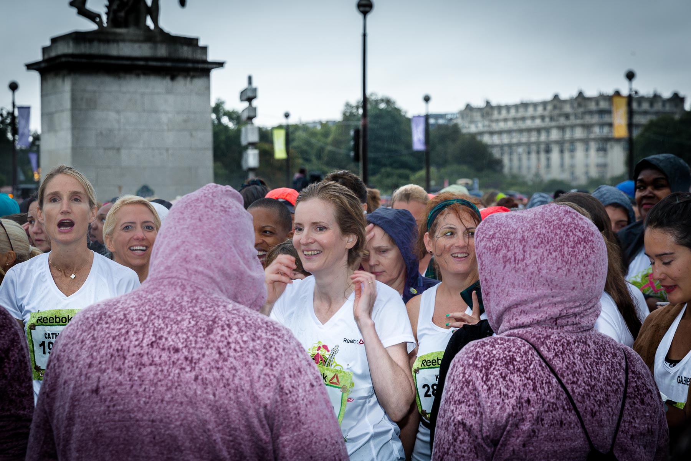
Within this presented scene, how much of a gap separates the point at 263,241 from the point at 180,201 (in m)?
3.13

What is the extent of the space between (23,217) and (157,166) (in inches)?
287

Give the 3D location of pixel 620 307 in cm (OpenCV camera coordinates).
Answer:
(161, 45, 389)

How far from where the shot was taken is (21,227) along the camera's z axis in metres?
5.12

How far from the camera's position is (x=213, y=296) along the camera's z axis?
6.82ft

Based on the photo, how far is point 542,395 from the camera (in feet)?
7.43

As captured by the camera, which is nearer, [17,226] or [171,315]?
[171,315]

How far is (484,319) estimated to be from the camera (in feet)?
11.0

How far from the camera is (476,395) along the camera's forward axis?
2.31 meters

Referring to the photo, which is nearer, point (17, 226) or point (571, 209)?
point (571, 209)

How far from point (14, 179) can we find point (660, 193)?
3419 cm

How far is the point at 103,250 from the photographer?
632 cm

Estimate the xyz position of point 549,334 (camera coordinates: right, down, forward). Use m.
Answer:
(0.72, 0.36, 2.34)

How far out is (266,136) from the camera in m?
74.4

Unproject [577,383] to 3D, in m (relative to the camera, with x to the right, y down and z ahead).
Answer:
(0.79, 0.52, 2.28)

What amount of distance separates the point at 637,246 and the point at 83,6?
1221 centimetres

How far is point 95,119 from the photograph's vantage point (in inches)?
537

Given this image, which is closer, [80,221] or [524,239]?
[524,239]

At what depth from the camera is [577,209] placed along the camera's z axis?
4.08 metres

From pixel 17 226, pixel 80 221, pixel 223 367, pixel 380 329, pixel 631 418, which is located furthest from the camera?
pixel 17 226

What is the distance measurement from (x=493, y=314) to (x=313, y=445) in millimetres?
858

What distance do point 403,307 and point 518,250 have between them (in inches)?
45.1

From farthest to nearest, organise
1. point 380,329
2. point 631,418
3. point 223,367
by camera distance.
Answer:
point 380,329, point 631,418, point 223,367
